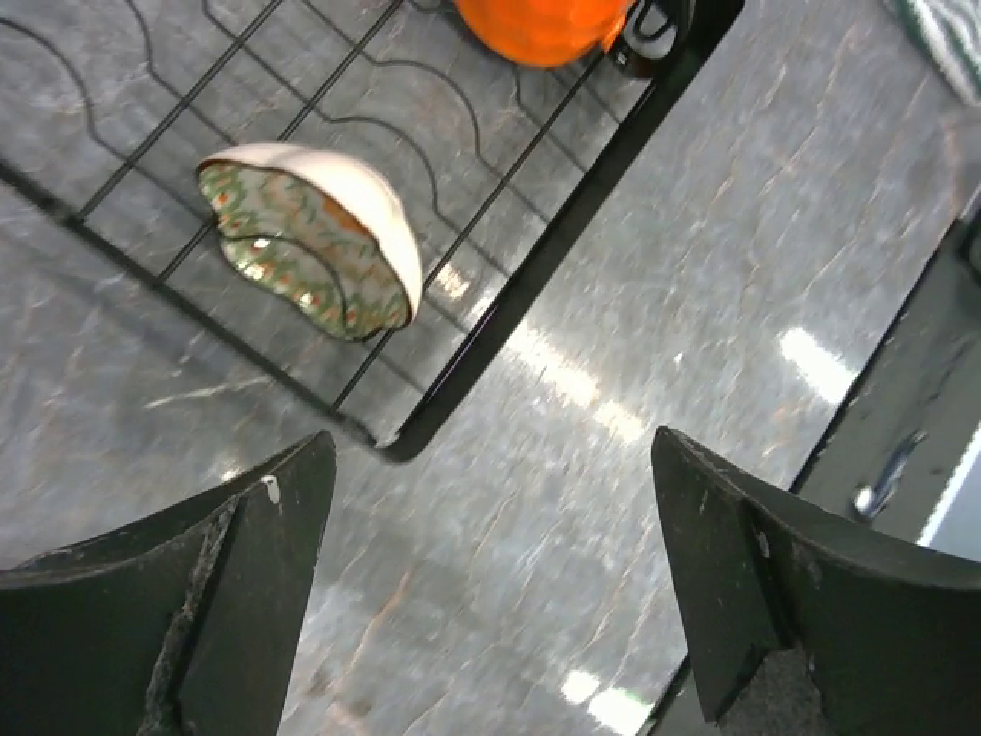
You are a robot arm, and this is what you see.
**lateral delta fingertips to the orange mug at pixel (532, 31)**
right 1.7 centimetres

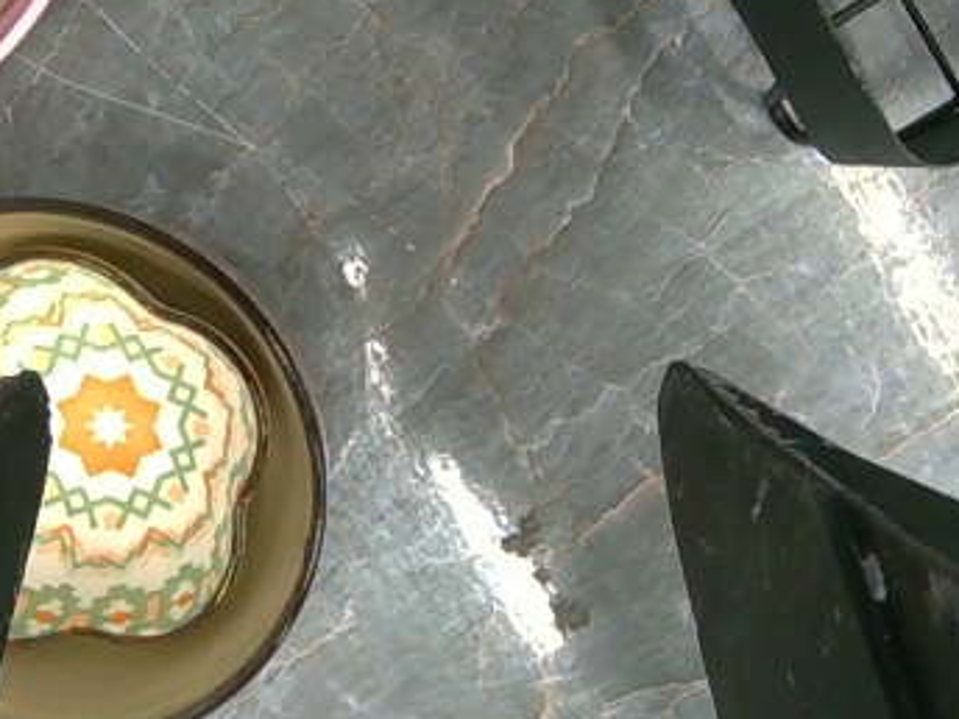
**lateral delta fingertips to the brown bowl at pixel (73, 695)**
left 6.7 centimetres

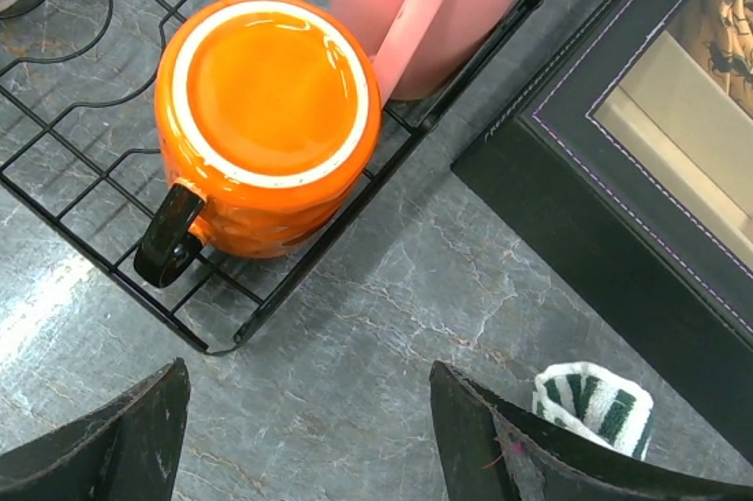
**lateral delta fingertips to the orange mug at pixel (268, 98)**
left 1.5 centimetres

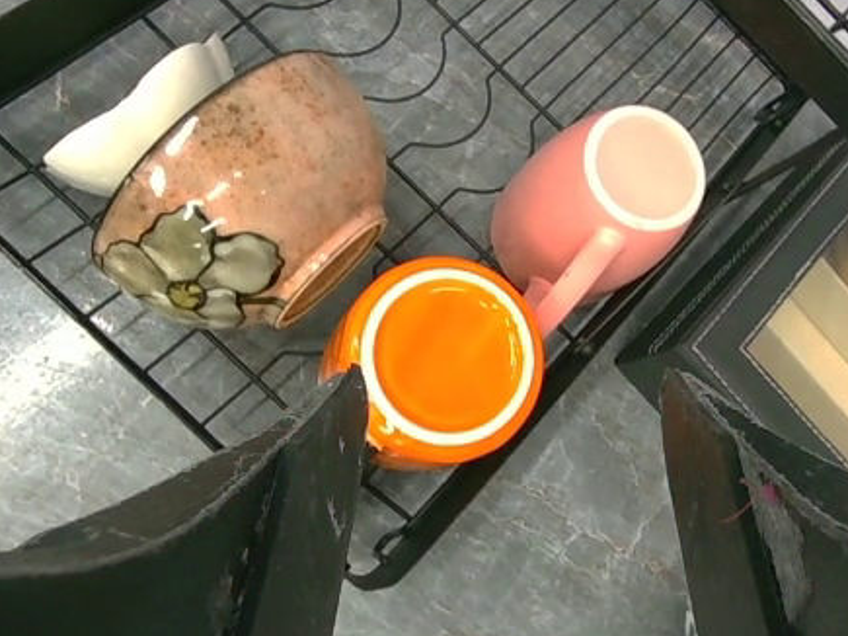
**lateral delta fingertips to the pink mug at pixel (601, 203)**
right 3.6 centimetres

